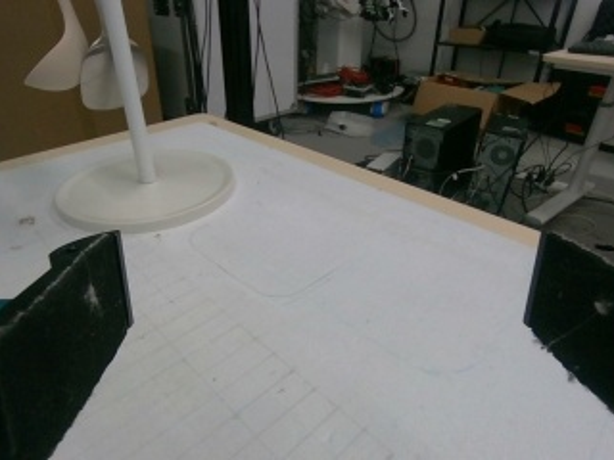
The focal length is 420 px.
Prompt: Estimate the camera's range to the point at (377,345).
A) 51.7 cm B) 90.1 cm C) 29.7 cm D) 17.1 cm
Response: C)

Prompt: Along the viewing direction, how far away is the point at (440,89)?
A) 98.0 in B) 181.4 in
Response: A)

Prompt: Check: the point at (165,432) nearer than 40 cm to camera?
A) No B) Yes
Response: B)

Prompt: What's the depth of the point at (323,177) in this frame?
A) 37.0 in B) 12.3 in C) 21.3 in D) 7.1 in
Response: C)

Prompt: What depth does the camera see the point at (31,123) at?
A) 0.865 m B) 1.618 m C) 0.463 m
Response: B)

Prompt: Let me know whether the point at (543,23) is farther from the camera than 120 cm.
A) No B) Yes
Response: B)

